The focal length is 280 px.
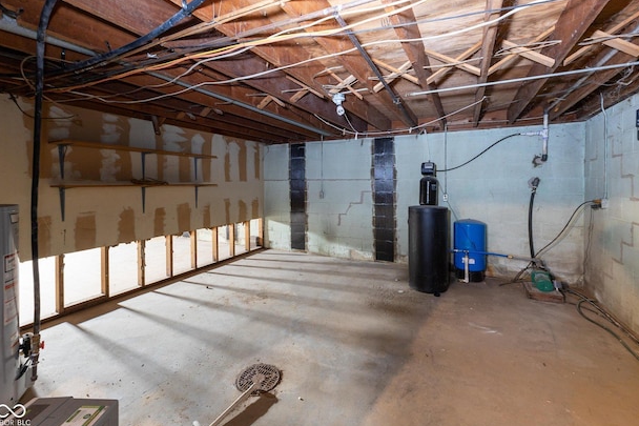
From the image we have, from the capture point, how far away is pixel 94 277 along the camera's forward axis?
14.8 feet

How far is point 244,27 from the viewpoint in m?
1.61

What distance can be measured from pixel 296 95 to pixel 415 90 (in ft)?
4.23

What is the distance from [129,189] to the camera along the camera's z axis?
3559mm

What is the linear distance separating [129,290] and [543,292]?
5.32 metres

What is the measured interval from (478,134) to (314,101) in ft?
8.89

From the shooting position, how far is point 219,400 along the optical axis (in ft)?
6.26

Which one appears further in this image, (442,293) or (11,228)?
(442,293)

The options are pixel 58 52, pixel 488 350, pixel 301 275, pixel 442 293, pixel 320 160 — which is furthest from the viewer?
pixel 320 160

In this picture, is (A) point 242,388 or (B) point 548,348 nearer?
(A) point 242,388

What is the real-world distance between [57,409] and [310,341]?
6.28 ft

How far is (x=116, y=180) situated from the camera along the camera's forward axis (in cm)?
338

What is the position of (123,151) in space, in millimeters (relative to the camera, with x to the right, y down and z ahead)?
(-2451, -763, 3442)

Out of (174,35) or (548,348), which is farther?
(548,348)

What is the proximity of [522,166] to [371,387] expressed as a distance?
12.5ft

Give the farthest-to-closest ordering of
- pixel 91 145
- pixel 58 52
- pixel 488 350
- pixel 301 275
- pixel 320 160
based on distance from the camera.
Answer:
pixel 320 160 → pixel 301 275 → pixel 91 145 → pixel 488 350 → pixel 58 52

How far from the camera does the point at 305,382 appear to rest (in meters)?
2.07

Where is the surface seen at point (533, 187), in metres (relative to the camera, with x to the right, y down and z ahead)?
(3.02, -0.36, 3.94)

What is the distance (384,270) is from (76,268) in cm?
537

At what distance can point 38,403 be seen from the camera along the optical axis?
98 cm

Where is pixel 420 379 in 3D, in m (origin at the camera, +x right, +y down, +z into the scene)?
(0.75, 1.23, 2.09)

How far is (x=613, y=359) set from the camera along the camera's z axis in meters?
2.27

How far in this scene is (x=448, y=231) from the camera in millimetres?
3997
